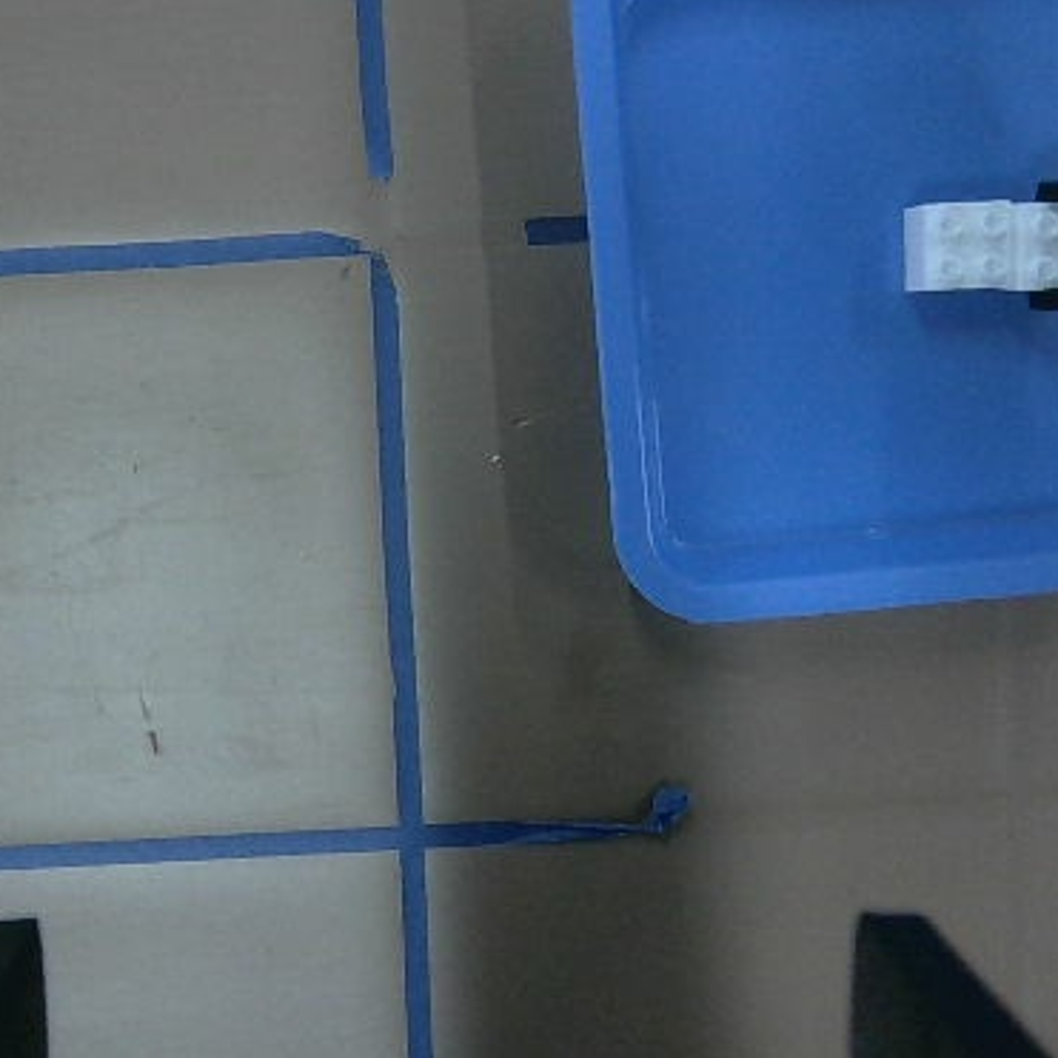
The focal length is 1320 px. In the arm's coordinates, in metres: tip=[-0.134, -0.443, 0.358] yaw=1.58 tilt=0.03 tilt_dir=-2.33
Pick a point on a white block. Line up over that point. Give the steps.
White block: at (993, 243)
Where the gripper would land: (401, 517)
Error right in the image ~ 0.221 m
Error up in the image ~ 0.105 m
Image right, in the arm's axes = (cos(yaw), sin(yaw)) = (cos(1.58), sin(1.58)) = (-0.009, 1.000)
Image up, in the arm's axes = (-sin(yaw), cos(yaw)) = (-1.000, -0.009)
Move = error right * image right + error up * image up = 0.221 * (-0.009, 1.000) + 0.105 * (-1.000, -0.009) = (-0.107, 0.220) m
Goal = tip + move = (-0.134, -0.443) + (-0.107, 0.220) = (-0.241, -0.223) m
Distance to move = sqrt((-0.107)**2 + 0.220**2) = 0.245 m
Lined up to begin with (within 0.02 m)? 0.245 >= 0.02, so no
